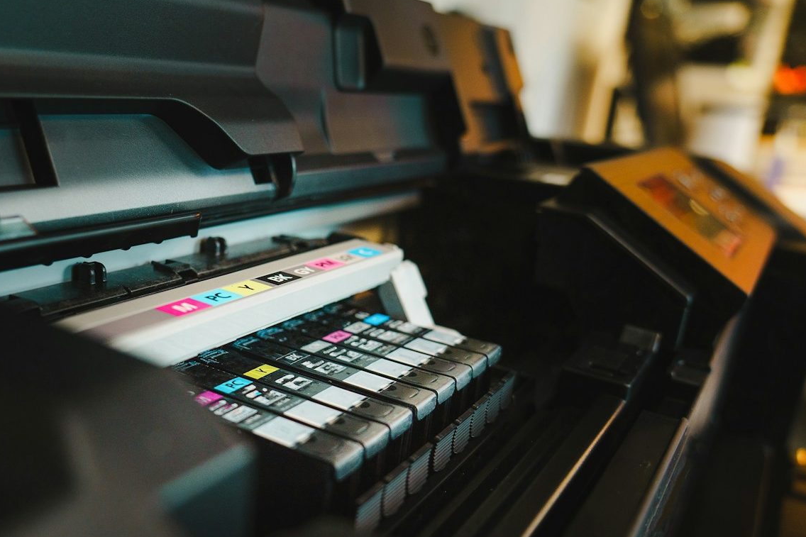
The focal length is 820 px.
(1) Guess how far the cyan ink cartridge located at (313, 390) is from the lens. (Unit: cm)
Solution: 22
(2) How far off is the cartridge color label located at (264, 284) from whoever took this picture? (Unit: cm)
Solution: 25
(3) What depth does the camera see the photo cyan cartridge located at (289, 406) at? (Unit: cm)
Solution: 21
(4) Find the distance between pixel (685, 356) and the camera. (Unit: cm)
Solution: 29
(5) Depth reading at pixel (626, 327)? (Unit: cm)
Solution: 30
(6) How much distance separates the camera from pixel (206, 114)? (Unit: cm)
Solution: 25
(7) Now find how far the cartridge color label located at (264, 284) is from the photo cyan cartridge located at (289, 406). (Unit: cm)
Solution: 5
(8) 40 cm: is pixel (163, 30) farther than that from the camera?
Solution: No.
